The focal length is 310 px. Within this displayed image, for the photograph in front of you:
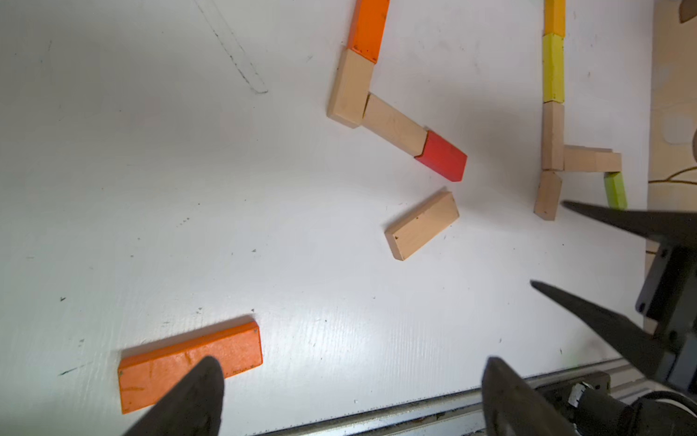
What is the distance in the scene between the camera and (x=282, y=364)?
0.27 m

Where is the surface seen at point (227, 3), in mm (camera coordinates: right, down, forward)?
(-94, -156, 233)

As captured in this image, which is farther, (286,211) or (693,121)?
(693,121)

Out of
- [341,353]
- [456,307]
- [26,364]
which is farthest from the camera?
[456,307]

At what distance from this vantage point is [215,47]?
23.1cm

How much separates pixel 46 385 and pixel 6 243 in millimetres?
83

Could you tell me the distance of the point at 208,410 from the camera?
90 millimetres

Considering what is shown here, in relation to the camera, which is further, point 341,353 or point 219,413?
point 341,353

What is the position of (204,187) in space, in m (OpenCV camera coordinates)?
(-0.107, -0.022, 0.232)

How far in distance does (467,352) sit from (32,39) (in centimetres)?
44.9

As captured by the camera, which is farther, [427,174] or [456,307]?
[456,307]

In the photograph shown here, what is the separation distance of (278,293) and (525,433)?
0.21m

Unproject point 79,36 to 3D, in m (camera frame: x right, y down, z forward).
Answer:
(-0.171, -0.109, 0.194)

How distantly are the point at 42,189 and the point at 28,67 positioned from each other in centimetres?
6.9

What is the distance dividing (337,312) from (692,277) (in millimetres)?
252

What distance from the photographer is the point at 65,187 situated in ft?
0.64

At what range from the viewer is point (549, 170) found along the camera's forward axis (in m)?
0.43

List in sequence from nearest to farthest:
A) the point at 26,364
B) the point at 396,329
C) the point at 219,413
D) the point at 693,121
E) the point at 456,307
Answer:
the point at 219,413 → the point at 26,364 → the point at 396,329 → the point at 456,307 → the point at 693,121

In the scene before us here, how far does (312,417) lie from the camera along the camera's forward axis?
0.28 metres

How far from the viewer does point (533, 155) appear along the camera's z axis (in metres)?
0.42

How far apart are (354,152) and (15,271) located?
0.792 feet

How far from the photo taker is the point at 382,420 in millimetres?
312

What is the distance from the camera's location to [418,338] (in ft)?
1.09
